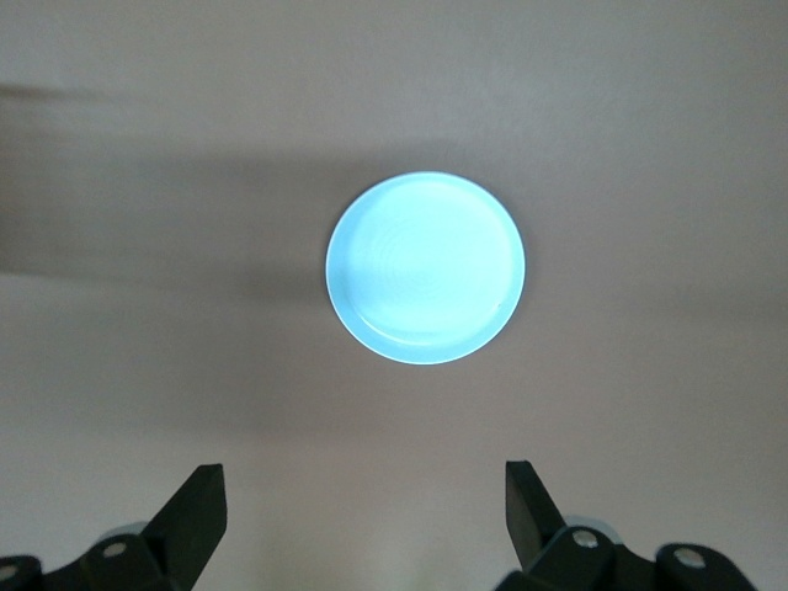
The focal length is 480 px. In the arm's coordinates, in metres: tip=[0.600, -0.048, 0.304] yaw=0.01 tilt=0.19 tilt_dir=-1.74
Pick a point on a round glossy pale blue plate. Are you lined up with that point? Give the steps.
Round glossy pale blue plate: at (425, 259)
Spot straight below the gripper: (392, 262)
Gap right in the picture ≈ 0.031 m
Gap up in the picture ≈ 0.004 m
Picture right, in the arm's axes = (cos(yaw), sin(yaw)) = (cos(0.01), sin(0.01)) = (1.000, 0.010)
Picture up, in the arm's axes = (-sin(yaw), cos(yaw)) = (-0.010, 1.000)
Move = gap right × picture right + gap up × picture up = 0.031 × (1.000, 0.010) + 0.004 × (-0.010, 1.000) = (0.031, 0.004) m
Target = tip + move = (0.600, -0.048) + (0.031, 0.004) = (0.631, -0.044) m
Length of the move = √(0.031² + 0.004²) = 0.031 m
Lined up (within 0.02 m)? 0.031 ≥ 0.02, so no
